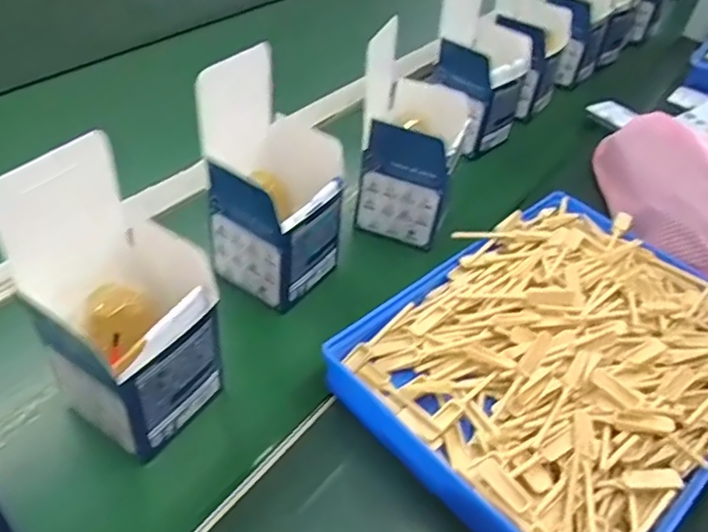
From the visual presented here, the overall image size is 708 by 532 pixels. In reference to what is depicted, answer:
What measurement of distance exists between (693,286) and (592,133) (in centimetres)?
32.6

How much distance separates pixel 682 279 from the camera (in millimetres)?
528

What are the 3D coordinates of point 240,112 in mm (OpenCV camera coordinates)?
(-88, -119, 467)

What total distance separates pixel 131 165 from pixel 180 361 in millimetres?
659

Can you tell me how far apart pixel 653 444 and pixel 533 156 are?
20.24 inches

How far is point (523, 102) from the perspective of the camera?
30.44 inches

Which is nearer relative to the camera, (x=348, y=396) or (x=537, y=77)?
(x=348, y=396)

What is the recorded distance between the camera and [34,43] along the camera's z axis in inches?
33.86

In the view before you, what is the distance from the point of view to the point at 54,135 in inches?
35.02

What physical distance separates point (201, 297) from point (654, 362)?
1.073ft

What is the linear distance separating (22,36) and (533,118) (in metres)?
0.73

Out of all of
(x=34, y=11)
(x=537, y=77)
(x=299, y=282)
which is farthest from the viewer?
(x=34, y=11)

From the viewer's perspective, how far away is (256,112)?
48.5 cm

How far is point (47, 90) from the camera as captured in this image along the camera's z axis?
86.9cm

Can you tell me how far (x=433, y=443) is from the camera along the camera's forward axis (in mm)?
412

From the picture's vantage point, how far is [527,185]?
0.83 m

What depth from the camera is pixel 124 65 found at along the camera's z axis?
35.77 inches

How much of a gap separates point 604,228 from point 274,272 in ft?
1.02

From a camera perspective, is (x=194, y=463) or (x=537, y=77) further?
(x=537, y=77)

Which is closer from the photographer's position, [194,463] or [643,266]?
[194,463]

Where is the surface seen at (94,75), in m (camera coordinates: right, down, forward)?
(-0.386, -0.283, 0.893)

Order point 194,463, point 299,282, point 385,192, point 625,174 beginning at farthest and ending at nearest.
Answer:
1. point 625,174
2. point 385,192
3. point 299,282
4. point 194,463

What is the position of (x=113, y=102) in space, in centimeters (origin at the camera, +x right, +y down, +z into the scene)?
(-36.7, -24.9, 91.5)
